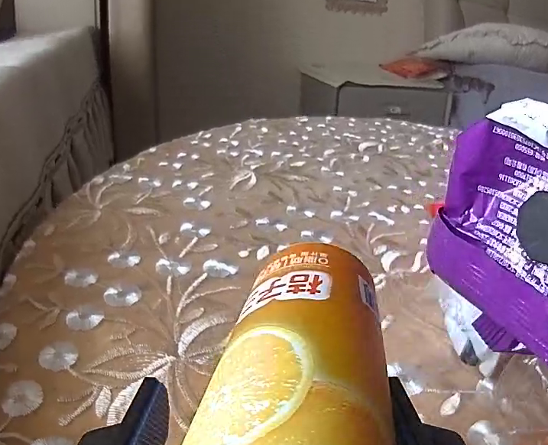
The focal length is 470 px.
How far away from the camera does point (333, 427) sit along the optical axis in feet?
0.238

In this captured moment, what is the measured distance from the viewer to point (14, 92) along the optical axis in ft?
1.404

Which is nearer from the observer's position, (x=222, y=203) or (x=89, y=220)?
(x=89, y=220)

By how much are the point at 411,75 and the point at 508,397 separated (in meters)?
1.691

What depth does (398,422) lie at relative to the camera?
0.289 feet

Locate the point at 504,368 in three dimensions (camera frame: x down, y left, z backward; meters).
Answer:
(0.081, -0.135, -0.240)

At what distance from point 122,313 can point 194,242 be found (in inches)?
3.65

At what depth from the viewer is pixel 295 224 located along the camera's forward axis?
38.1 centimetres

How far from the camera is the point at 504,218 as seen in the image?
0.119m

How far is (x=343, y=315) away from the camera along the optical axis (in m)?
0.102

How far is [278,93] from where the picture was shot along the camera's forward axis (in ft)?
6.102

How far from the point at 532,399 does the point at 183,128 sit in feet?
5.707

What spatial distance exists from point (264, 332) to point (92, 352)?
179mm

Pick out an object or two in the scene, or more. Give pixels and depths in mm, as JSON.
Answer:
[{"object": "round table", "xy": [189, 194], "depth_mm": 421}, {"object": "orange juice cup", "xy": [296, 423], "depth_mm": 72}]

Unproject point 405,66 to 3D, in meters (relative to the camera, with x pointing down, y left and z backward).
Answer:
(-0.628, -0.516, -1.748)

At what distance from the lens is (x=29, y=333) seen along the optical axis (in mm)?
247

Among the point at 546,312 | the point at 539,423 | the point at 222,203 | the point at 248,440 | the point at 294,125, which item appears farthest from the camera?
the point at 294,125

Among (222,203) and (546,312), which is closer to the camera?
(546,312)
